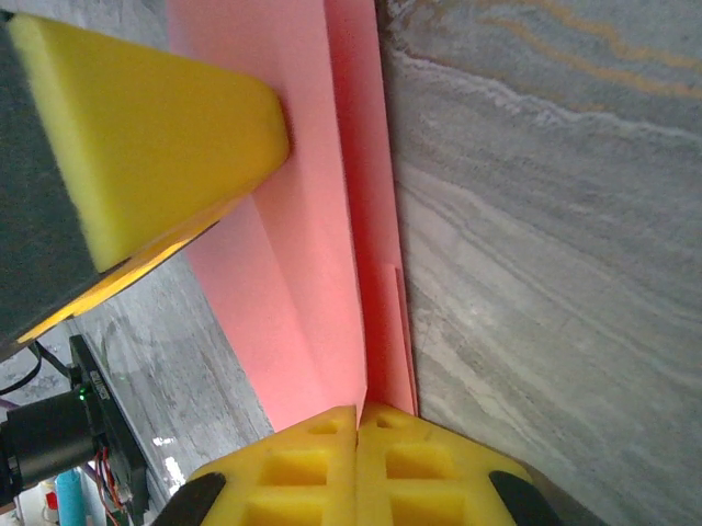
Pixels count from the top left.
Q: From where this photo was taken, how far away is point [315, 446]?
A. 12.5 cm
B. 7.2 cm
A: B.
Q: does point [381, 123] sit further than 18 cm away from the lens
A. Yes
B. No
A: B.
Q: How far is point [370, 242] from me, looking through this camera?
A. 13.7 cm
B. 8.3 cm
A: B.
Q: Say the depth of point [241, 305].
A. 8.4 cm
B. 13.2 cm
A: B.
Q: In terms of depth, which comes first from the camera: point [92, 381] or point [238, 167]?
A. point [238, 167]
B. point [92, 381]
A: A.
